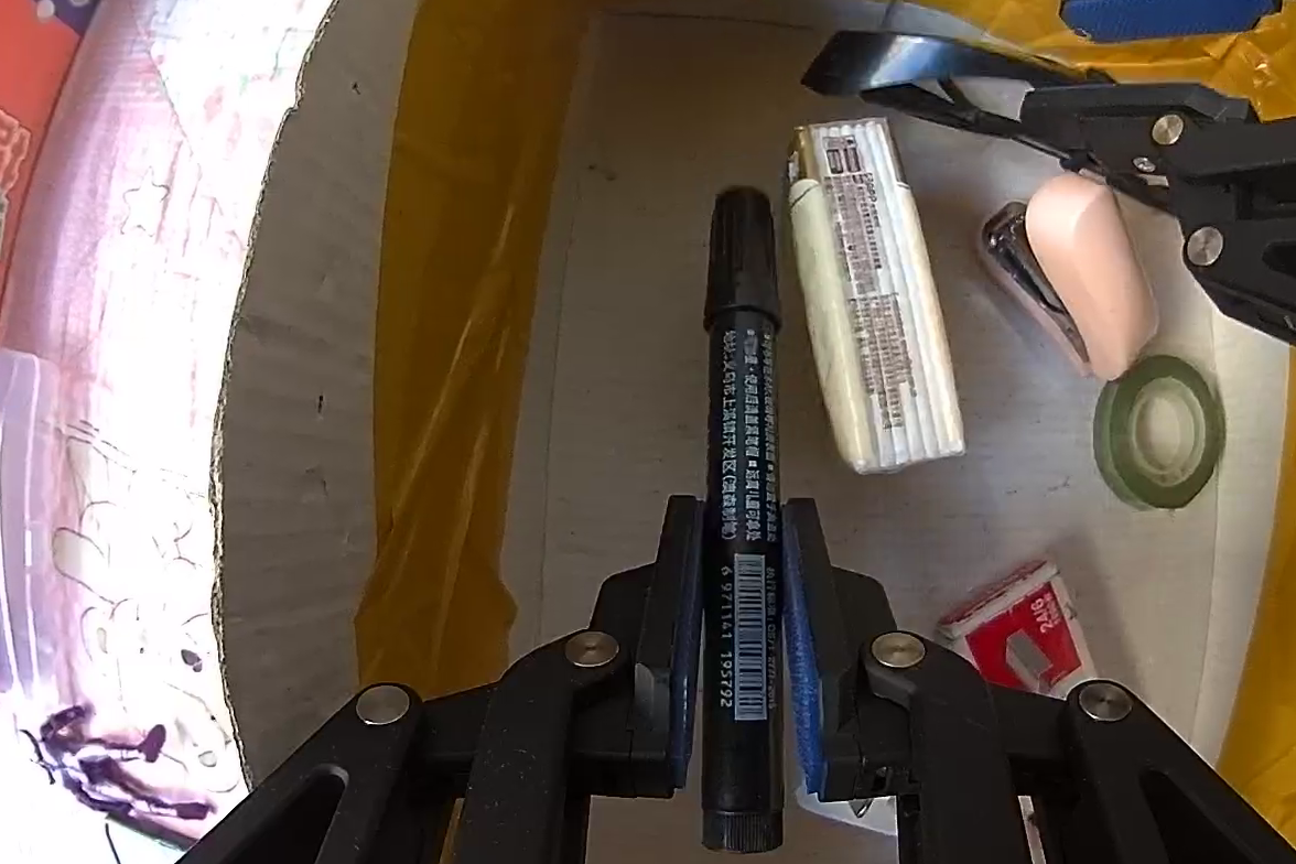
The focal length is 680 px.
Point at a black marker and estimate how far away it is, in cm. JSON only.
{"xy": [740, 549], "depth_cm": 11.1}
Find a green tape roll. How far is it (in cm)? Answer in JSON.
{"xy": [1156, 425], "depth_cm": 18.4}
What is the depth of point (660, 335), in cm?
18.1
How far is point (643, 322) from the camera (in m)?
0.181
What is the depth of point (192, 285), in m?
0.175
